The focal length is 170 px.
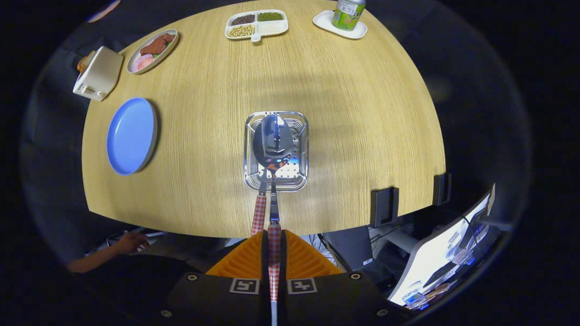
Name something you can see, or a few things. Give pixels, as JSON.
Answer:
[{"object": "wire cutlery holder", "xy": [303, 146]}]

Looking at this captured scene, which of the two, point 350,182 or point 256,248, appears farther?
point 350,182

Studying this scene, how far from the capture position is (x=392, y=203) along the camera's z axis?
277 millimetres

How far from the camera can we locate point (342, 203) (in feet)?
0.96

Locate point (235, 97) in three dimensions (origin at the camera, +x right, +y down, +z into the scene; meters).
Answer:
(-0.099, -0.138, 0.291)

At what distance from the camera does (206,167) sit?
292 millimetres

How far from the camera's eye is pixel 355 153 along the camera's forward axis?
0.958 ft

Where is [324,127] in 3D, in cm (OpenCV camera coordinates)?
(6.0, -6.9, 29.2)

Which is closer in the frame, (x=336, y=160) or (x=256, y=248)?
(x=256, y=248)

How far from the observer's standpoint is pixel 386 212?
278 millimetres

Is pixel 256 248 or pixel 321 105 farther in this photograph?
pixel 321 105

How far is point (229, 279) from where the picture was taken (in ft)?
0.21

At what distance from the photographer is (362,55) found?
0.30 metres

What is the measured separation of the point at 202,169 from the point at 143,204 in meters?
0.21

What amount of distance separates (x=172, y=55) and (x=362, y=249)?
3.445 ft

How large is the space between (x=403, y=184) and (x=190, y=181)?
1.353 ft

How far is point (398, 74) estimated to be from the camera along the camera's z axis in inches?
11.65

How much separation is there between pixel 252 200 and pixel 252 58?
32.0cm
